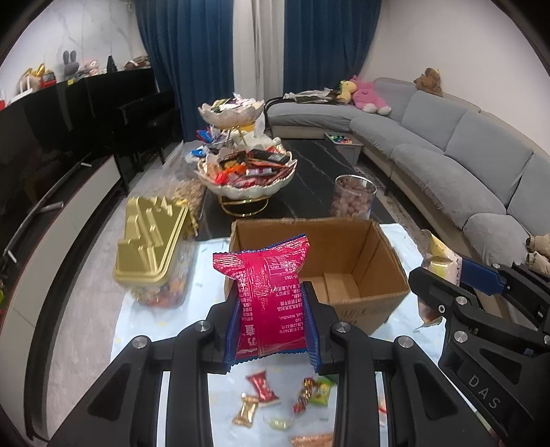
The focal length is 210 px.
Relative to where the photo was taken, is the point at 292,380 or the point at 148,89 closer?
the point at 292,380

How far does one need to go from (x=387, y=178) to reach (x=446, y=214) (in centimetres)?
68.2

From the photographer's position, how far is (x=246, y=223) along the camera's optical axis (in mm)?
323

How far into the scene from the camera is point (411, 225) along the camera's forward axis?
1.141m

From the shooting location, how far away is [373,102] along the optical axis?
183.9cm

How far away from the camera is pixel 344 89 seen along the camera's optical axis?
2.067 metres

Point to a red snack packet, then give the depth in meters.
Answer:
(268, 295), 0.094 meters

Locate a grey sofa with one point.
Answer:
[465, 164]

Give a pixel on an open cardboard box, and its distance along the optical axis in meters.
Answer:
(385, 250), 0.293 meters

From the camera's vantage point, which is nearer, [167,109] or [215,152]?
[215,152]

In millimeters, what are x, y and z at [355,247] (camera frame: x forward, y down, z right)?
(366, 43, 145)

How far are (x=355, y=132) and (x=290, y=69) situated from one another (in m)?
1.244

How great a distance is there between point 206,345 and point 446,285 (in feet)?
0.402

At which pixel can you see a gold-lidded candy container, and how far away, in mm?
(150, 240), 319 mm

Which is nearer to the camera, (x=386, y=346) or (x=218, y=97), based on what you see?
(x=386, y=346)

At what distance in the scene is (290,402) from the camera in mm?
236

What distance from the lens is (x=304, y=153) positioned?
0.918 meters

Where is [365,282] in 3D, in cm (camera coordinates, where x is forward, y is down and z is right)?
(35.8, 10.8, 16.8)

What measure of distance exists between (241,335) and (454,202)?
41.21 inches

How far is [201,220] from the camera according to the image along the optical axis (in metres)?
0.568

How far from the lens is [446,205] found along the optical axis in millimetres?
756
